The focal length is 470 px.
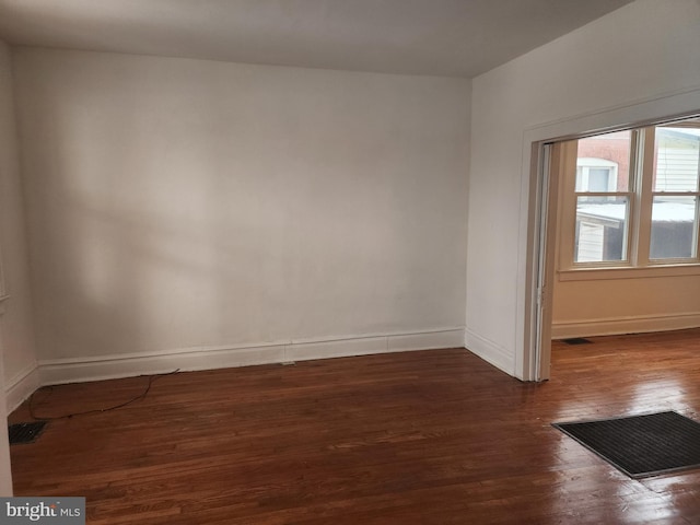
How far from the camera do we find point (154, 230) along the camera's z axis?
4023 millimetres

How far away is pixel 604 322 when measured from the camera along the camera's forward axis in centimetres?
532

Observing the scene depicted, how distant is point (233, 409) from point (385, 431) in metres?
1.13

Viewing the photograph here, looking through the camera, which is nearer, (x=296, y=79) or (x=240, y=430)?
(x=240, y=430)

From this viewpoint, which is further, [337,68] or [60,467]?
[337,68]

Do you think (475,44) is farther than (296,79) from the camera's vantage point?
No

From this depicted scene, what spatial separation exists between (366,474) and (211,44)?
3186 mm

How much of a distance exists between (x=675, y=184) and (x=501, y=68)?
2935 mm

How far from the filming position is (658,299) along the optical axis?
549 centimetres

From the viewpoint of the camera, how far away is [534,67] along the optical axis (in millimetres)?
3693

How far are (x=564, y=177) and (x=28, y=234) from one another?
5.06 meters

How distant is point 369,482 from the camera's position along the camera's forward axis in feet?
8.31

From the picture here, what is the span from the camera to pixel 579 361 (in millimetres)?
4457

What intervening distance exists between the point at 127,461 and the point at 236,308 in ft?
5.64

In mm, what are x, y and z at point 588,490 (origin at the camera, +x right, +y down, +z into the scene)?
(1247, 1190, 2473)

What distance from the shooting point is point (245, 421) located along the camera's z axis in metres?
3.24

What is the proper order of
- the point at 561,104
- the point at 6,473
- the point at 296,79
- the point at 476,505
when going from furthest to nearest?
1. the point at 296,79
2. the point at 561,104
3. the point at 476,505
4. the point at 6,473

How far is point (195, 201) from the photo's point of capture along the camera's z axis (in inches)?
161

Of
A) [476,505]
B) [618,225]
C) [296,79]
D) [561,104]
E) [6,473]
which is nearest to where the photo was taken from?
[6,473]

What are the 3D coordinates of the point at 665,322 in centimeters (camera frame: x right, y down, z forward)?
(367, 69, 551)

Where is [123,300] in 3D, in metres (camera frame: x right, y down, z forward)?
(-1.92, 0.32, 4.02)

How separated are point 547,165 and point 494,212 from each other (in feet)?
2.22

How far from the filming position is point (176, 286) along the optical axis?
13.5 ft
